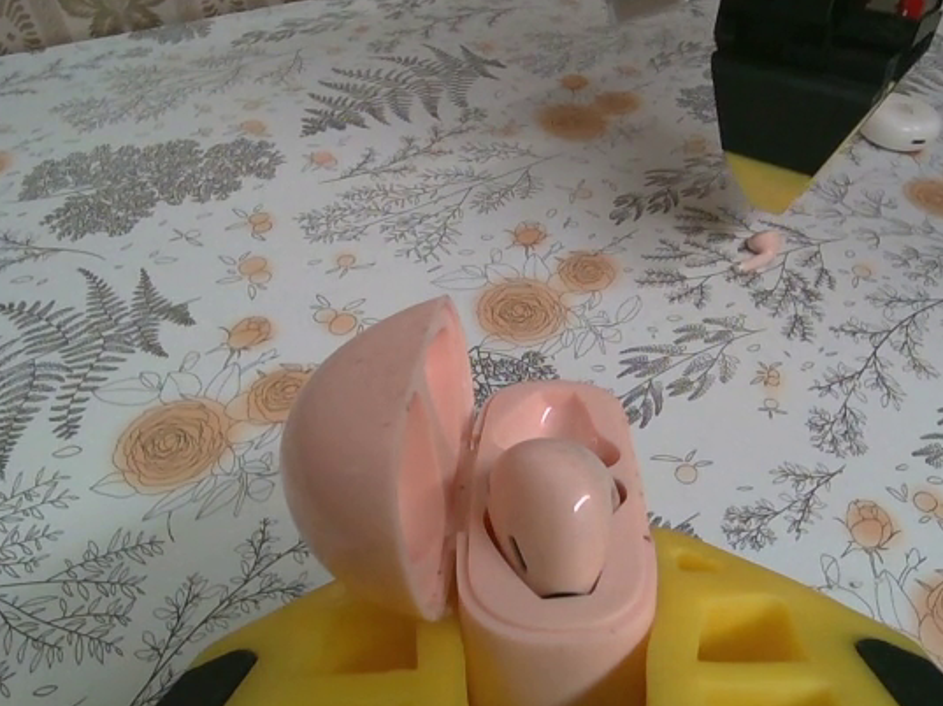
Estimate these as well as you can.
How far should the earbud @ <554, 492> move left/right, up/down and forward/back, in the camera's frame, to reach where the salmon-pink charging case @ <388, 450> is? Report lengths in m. 0.015 m left, 0.005 m up and 0.003 m back
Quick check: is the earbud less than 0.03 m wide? yes
